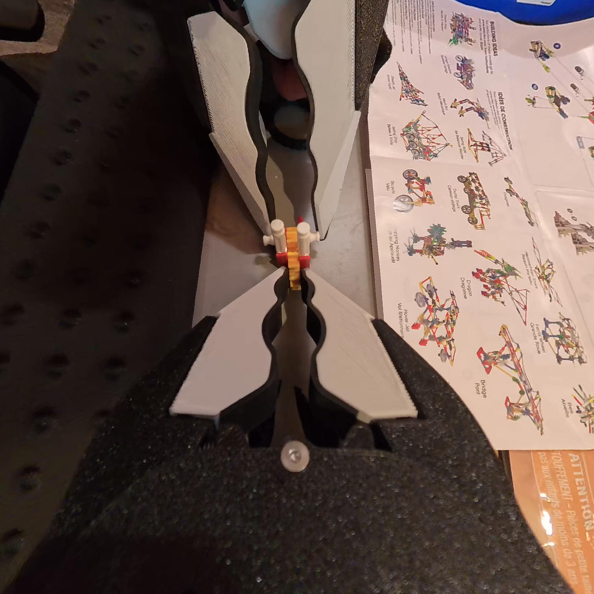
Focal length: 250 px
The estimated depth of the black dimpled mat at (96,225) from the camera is 5 inches.
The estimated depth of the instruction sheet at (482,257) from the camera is 7 inches.
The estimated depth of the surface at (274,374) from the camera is 3 inches.
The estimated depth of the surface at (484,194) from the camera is 7 inches.
